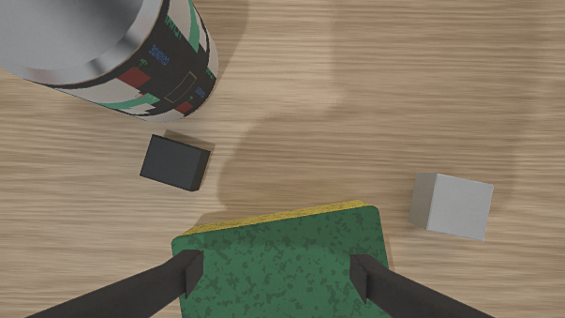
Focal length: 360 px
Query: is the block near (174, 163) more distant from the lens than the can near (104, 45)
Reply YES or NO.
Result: YES.
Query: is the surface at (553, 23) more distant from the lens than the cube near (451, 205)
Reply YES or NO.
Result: YES.
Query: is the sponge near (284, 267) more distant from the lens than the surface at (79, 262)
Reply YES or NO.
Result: NO.
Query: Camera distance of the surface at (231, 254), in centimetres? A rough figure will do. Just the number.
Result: 19
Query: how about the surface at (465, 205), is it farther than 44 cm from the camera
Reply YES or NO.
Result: NO.
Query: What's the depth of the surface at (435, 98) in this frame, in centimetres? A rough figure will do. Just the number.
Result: 23
